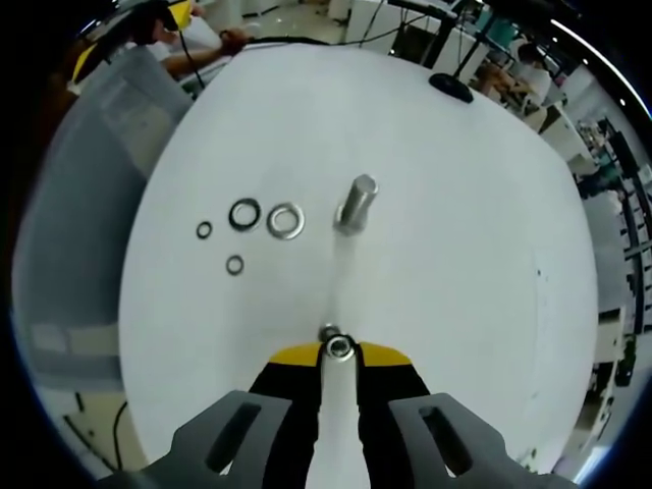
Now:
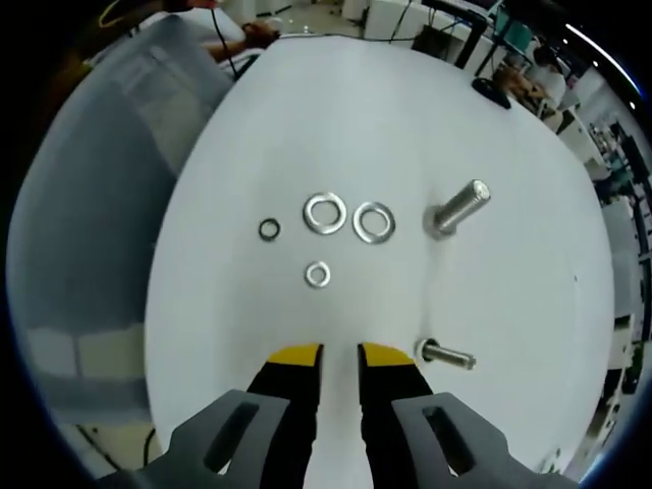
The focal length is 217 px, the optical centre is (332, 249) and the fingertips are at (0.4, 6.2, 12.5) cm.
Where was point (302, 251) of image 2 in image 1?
[226, 246]
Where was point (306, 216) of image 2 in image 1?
[231, 217]
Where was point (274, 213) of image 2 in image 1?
[209, 216]
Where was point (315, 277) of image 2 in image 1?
[234, 268]
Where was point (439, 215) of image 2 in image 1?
[344, 211]
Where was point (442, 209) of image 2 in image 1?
[344, 205]
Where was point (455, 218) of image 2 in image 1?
[357, 213]
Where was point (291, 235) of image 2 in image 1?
[220, 234]
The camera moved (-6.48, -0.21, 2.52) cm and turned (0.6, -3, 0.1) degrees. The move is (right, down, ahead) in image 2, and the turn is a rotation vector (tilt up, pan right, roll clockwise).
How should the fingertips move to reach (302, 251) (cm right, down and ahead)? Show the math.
In image 1: (226, 246)
Lens distortion: too large to triangulate
Depth: about 16.1 cm
Right of the camera = (x - centre x) * depth / focal length = (302 - 332) * 16.1 / 217 = -2.2 cm
Down from the camera = (y - centre y) * depth / focal length = (251 - 249) * 16.1 / 217 = 0.1 cm
Offset = (right, down, depth) - fingertips = (-2.2, 0.1, 16.1) - (0.4, 6.2, 12.5) = (-2.6, -6.1, 3.6) cm
If I closed now, would that point be between the fingertips? no
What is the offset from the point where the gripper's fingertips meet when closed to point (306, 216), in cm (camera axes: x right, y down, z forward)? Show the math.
In image 1: (231, 217)
Lens distortion: too large to triangulate
Depth: about 16.7 cm
Right of the camera = (x - centre x) * depth / focal length = (306 - 332) * 16.7 / 217 = -2.0 cm
Down from the camera = (y - centre y) * depth / focal length = (216 - 249) * 16.7 / 217 = -2.5 cm
Offset = (right, down, depth) - fingertips = (-2.0, -2.5, 16.7) - (0.4, 6.2, 12.5) = (-2.4, -8.7, 4.2) cm
If I closed now, would that point be between the fingertips? no
